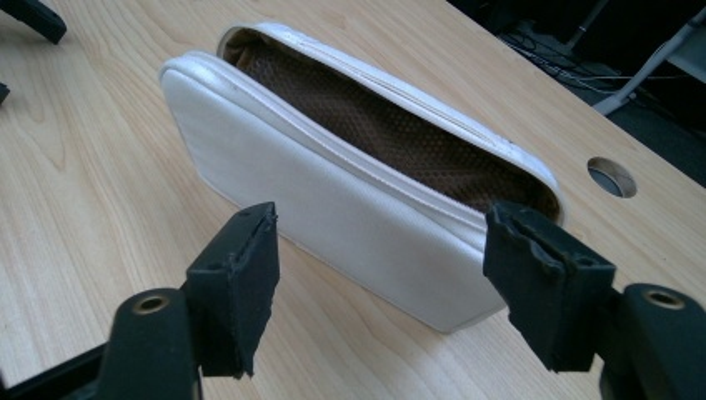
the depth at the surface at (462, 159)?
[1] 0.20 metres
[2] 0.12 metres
1

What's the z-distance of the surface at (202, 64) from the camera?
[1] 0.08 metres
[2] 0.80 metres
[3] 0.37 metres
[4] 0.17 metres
4

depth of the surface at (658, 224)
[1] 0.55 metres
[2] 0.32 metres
2

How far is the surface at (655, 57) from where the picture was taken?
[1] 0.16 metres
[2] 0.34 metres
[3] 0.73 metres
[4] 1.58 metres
4

